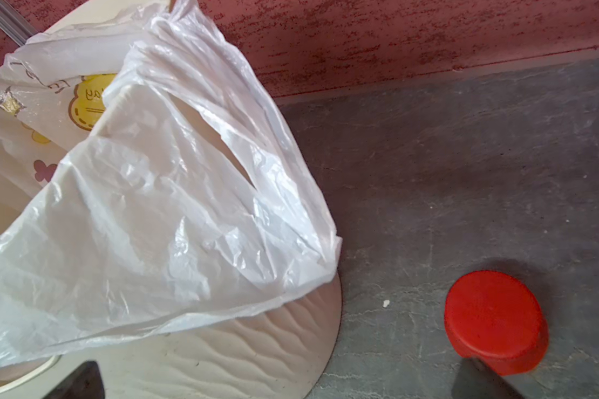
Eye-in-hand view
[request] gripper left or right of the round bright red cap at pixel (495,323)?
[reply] left
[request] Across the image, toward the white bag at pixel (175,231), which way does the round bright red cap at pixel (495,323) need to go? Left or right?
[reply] left
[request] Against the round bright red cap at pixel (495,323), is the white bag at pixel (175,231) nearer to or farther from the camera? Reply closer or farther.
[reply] closer
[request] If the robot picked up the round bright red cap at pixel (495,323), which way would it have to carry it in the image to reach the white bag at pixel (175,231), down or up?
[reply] up
